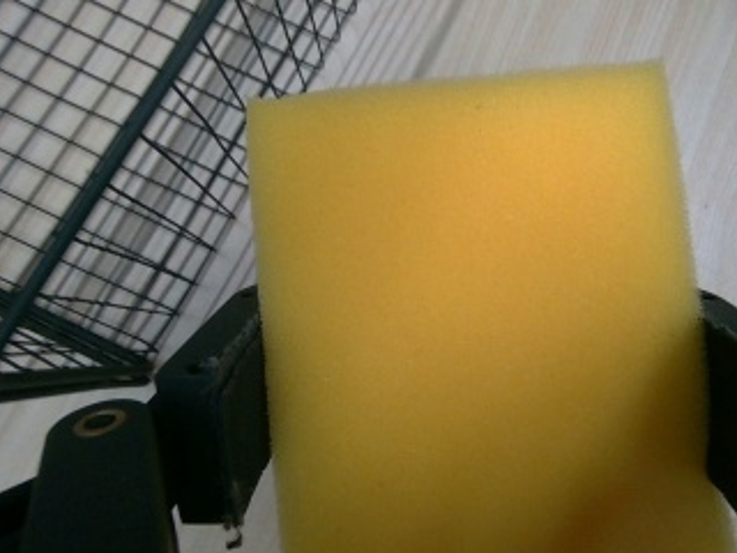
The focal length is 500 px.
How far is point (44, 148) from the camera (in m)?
0.18
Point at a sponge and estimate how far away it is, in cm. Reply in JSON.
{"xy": [468, 312], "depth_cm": 7.6}
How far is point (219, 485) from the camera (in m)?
0.07
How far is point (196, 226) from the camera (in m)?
0.18
